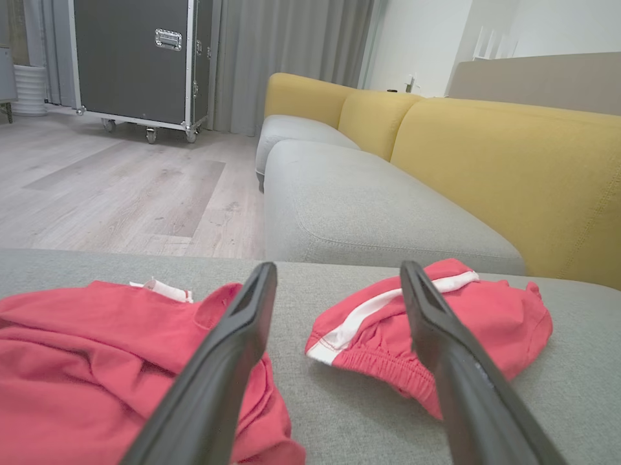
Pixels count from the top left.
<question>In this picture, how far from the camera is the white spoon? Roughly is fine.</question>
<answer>no white spoon visible</answer>
